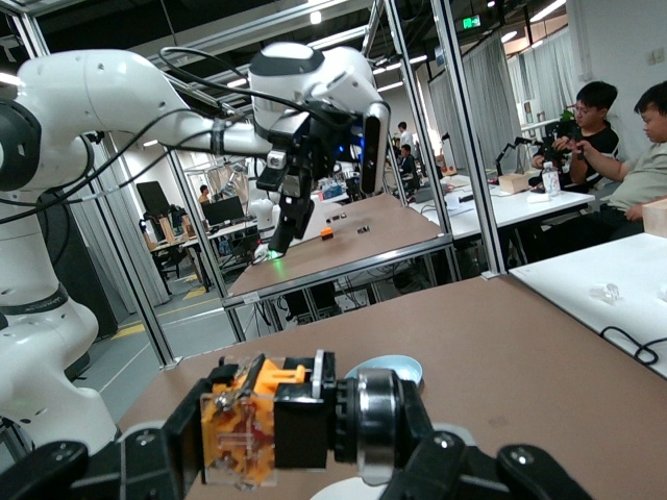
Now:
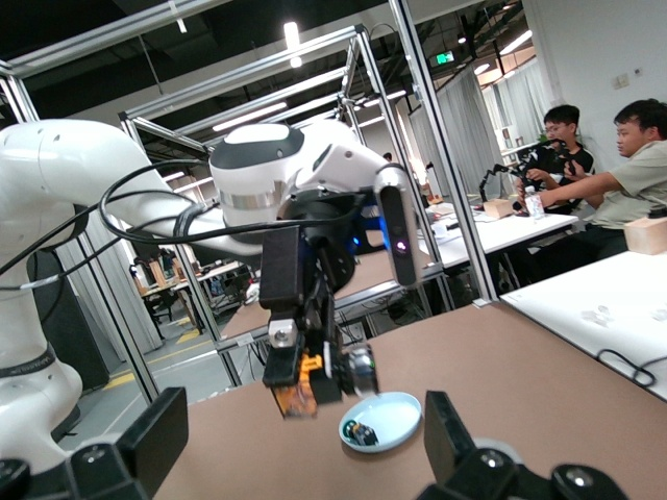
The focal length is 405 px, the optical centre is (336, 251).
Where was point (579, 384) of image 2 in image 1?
[581, 359]
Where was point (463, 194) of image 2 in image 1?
[480, 164]
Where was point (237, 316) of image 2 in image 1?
[244, 275]
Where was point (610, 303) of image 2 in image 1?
[619, 282]
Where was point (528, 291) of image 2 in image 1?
[537, 266]
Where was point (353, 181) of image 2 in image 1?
moved
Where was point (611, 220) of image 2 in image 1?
[628, 202]
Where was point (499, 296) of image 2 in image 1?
[508, 270]
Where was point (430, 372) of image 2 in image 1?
[433, 338]
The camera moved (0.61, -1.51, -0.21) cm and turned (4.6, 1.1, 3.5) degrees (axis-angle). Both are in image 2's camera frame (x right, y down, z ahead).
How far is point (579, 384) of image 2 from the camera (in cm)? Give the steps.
In image 1: (581, 359)
Lens distortion: small
With the camera's turn undone = (581, 359) rotated by (-4.6, -1.1, -3.5) degrees = (583, 378)
Disparity in y = 378 - 384 = -6 px, too small to triangulate
Estimated depth ≈ 78.5 cm
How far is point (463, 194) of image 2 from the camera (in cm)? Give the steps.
In image 1: (480, 164)
Lens distortion: small
With the camera's turn undone = (480, 164) rotated by (-4.6, -1.1, -3.5) degrees = (465, 190)
Disparity in y = 190 - 194 = -4 px, too small to triangulate
Estimated depth ≈ 129.6 cm
